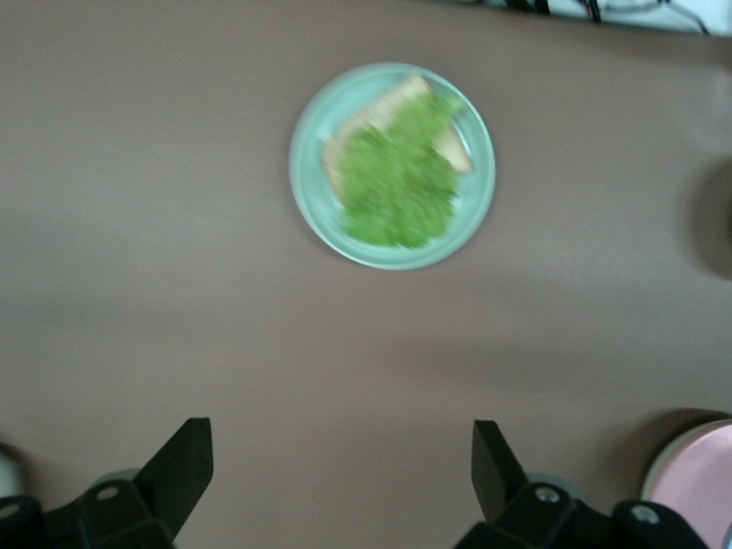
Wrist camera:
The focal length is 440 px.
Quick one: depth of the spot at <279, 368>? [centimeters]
46.8 cm
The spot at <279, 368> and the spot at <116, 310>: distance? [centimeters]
18.2 cm
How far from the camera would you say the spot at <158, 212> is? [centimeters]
45.5 cm
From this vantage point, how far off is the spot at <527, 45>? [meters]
0.450 m
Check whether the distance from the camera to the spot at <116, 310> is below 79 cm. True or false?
True
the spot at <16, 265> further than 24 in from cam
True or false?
False
